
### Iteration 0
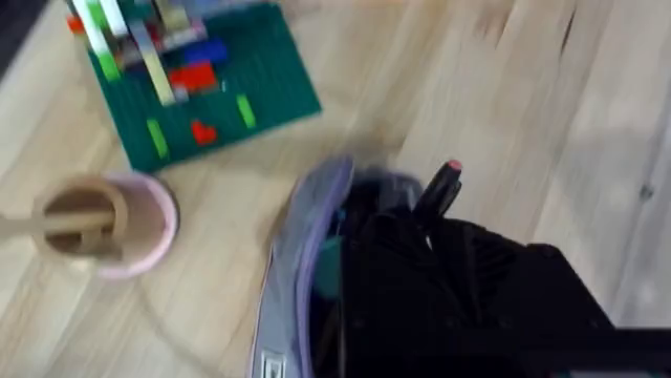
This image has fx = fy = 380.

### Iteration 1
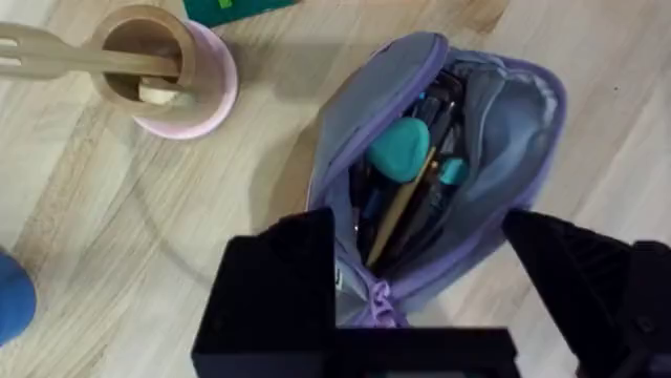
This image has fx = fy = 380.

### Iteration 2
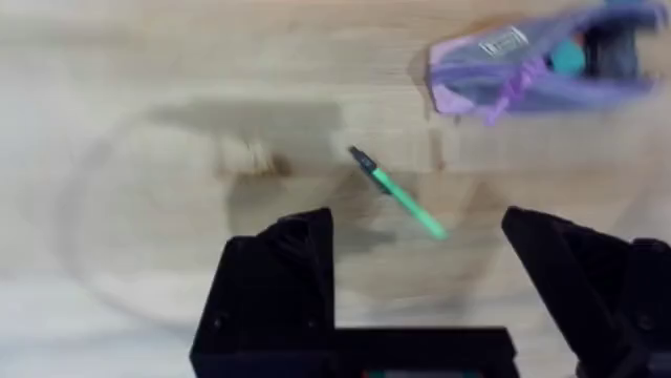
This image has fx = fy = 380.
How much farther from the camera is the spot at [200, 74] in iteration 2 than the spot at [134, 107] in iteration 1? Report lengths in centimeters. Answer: 14.3 centimeters
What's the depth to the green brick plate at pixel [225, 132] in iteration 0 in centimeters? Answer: 31.2 centimeters
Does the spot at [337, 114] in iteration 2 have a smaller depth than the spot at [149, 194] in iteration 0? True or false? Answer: false
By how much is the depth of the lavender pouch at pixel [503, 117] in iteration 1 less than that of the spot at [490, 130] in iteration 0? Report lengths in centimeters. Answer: 11.9 centimeters
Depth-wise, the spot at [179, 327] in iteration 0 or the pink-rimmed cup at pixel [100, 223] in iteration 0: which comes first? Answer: the pink-rimmed cup at pixel [100, 223] in iteration 0
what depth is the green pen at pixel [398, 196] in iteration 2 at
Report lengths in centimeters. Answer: 39.9 centimeters
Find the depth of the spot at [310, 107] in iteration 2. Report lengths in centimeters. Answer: 37.6 centimeters
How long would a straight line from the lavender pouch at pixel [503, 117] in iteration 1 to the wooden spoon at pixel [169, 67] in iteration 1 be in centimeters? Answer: 19.4 centimeters
